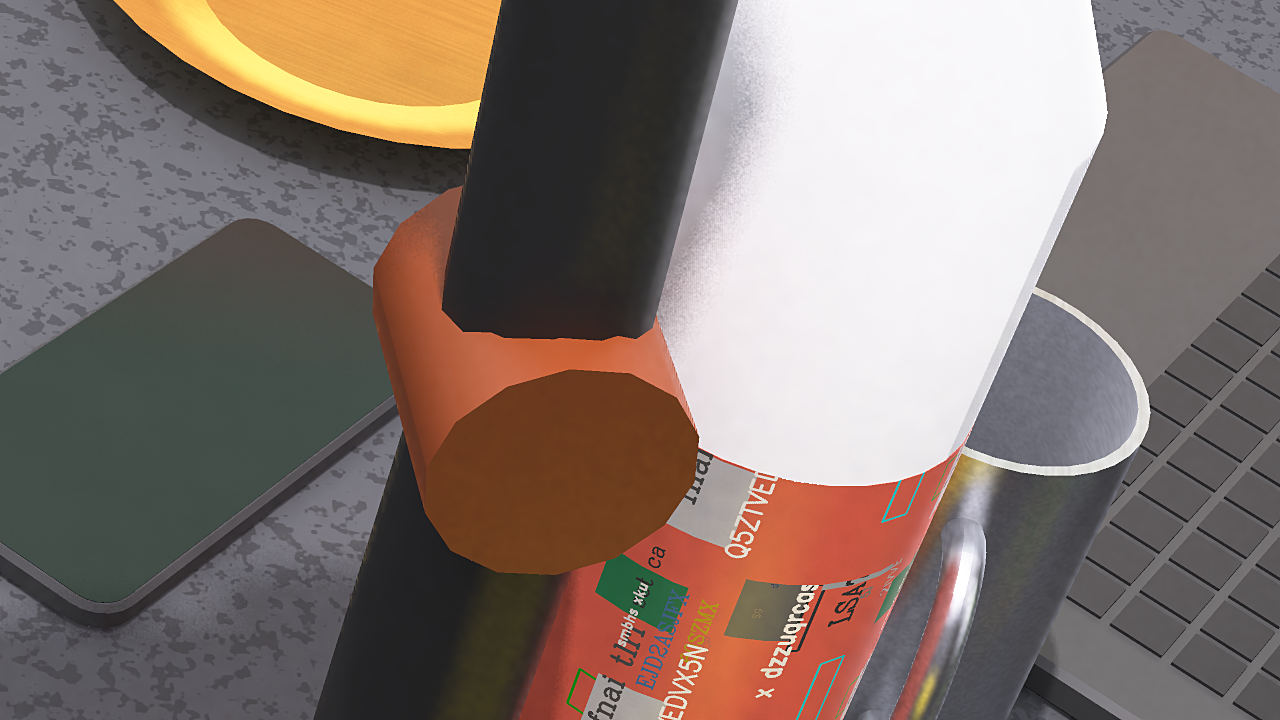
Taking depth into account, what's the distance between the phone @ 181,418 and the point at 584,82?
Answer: 32cm
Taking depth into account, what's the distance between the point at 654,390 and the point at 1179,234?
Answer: 48cm
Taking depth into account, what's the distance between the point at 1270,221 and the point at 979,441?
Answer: 26cm
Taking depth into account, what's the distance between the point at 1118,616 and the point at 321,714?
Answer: 29cm
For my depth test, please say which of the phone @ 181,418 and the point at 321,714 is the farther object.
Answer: the phone @ 181,418
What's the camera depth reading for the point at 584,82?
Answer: 59cm
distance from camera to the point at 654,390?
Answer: 62cm
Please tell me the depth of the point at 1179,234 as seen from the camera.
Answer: 107cm
